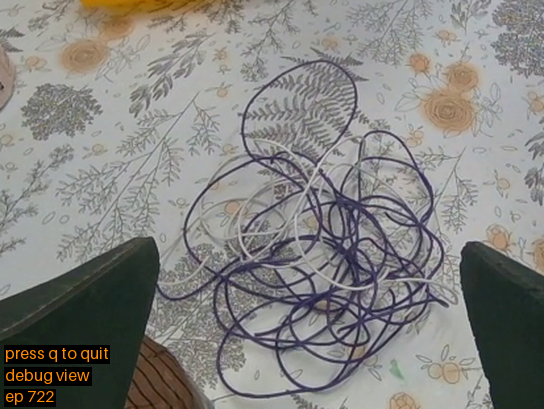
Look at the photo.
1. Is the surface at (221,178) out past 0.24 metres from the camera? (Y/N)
Y
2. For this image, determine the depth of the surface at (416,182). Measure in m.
0.39
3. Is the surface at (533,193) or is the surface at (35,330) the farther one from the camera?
surface at (533,193)
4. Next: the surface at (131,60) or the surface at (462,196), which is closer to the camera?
surface at (462,196)
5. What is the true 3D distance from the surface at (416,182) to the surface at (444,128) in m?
0.06
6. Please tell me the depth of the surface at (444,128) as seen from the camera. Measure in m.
0.41
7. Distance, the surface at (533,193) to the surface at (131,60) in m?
0.35
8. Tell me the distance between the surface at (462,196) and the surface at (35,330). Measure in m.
0.34
